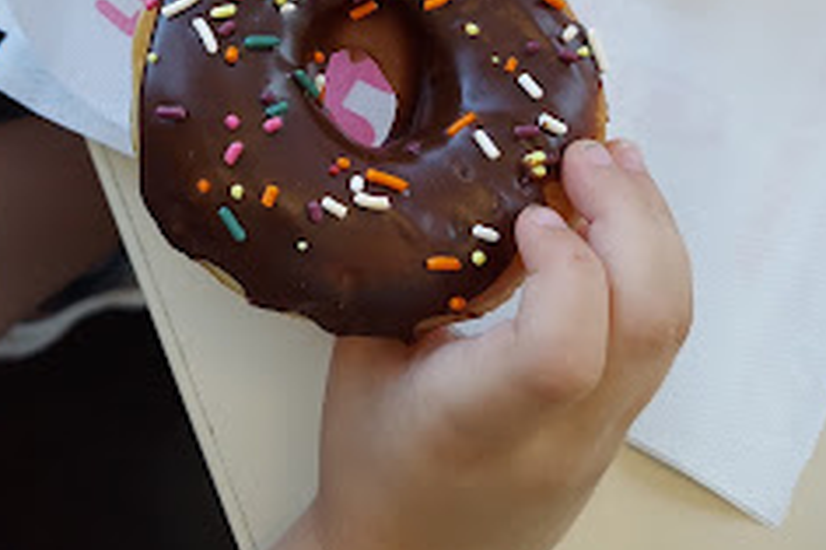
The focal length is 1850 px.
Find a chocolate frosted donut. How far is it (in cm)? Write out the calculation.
Pixel: (302, 162)
Endpoints: (138, 50), (600, 134)
Size in the image = sqrt((600 - 138)^2 + (134 - 50)^2) = 470 px
Actual size: about 8.8 cm
Distance from the camera = focal length * actual size / size in the image = 1850 * 8.8 / 470 = 34.6 cm
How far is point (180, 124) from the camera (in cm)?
34.4
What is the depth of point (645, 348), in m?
0.337
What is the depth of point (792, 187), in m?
0.399
